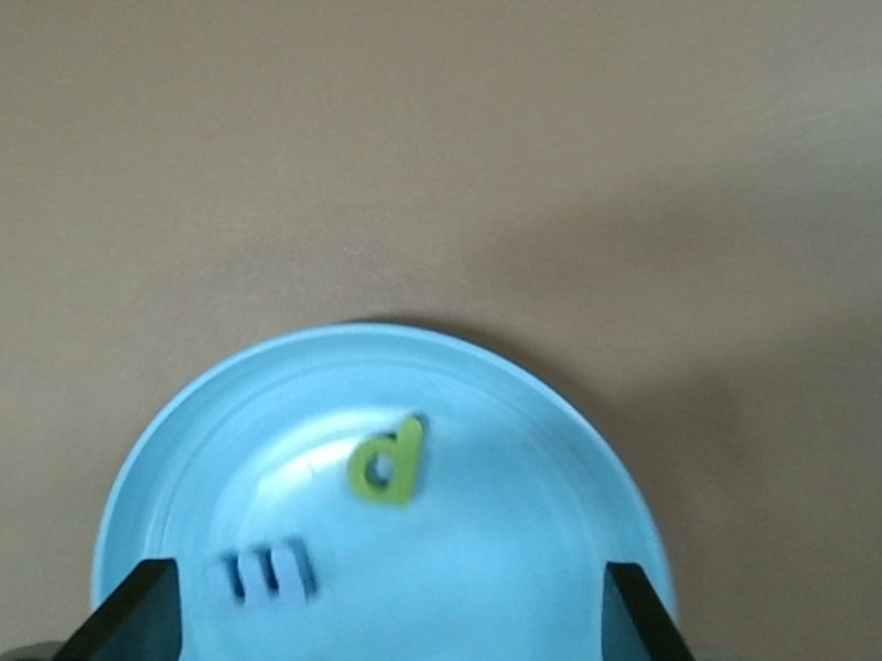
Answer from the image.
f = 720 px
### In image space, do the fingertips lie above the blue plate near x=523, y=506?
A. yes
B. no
B.

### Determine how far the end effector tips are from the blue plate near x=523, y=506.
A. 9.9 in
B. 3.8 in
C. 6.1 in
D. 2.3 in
B.

